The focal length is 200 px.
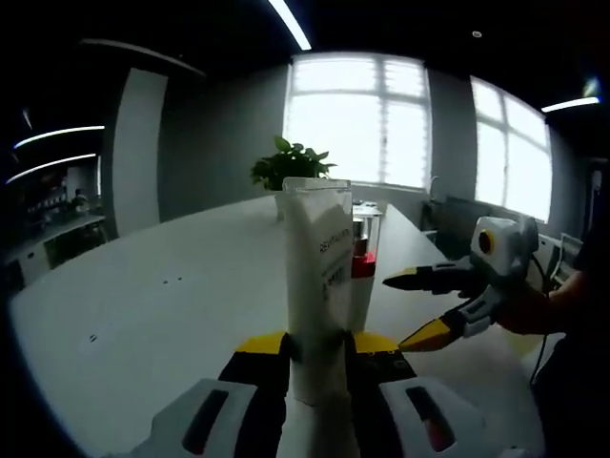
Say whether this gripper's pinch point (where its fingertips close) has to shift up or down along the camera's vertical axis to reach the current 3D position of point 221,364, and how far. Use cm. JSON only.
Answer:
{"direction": "down", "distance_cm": 8.6}

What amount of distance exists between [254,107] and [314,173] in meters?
2.002

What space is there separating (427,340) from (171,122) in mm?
3905

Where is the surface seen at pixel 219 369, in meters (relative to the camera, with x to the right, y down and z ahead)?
(-0.103, 0.139, 0.167)

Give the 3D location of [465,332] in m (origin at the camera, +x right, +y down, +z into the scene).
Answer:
(0.141, 0.086, 0.135)

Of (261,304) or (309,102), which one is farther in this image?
(309,102)

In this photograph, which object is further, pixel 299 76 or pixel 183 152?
pixel 183 152

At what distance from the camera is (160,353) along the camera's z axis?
163mm

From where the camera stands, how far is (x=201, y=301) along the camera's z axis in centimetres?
28.3

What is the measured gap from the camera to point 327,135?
82.40 inches

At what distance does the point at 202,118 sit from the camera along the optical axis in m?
2.193

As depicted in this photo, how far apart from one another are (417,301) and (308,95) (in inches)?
98.32

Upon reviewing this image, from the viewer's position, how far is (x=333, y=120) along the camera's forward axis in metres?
2.027

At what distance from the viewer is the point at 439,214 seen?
5.049ft

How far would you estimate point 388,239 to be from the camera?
0.666 m

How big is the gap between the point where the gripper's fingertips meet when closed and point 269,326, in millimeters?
151

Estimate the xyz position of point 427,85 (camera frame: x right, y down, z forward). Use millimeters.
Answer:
(1354, -1862, 1599)

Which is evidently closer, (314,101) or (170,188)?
(314,101)

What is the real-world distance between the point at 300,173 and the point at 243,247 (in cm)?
41.8

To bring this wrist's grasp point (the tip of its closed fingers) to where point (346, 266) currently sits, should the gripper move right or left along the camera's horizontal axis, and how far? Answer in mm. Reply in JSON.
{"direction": "right", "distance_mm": 18}

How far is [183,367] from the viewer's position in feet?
0.510

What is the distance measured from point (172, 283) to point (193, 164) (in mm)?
2836

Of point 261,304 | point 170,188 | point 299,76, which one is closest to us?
point 261,304

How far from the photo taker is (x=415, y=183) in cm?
207.2

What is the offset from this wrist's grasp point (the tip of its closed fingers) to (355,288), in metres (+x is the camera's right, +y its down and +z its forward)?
(0.032, -0.015, 0.020)

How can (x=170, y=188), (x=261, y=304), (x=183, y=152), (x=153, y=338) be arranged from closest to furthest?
(x=153, y=338), (x=261, y=304), (x=183, y=152), (x=170, y=188)

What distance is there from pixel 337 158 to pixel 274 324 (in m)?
2.192
